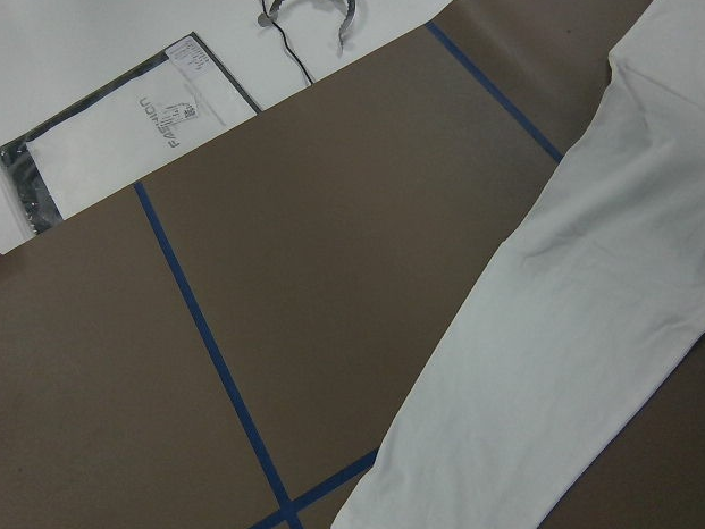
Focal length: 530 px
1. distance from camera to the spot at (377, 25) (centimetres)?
The depth is 80.4 cm.
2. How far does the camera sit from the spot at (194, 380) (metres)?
Somewhere near 0.509 m.
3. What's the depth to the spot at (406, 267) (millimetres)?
The camera is 526 mm from the spot at (406, 267).
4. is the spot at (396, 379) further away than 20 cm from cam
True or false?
True.
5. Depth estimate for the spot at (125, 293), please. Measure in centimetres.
55.9 cm, roughly.
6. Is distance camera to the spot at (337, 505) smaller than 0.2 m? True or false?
False.
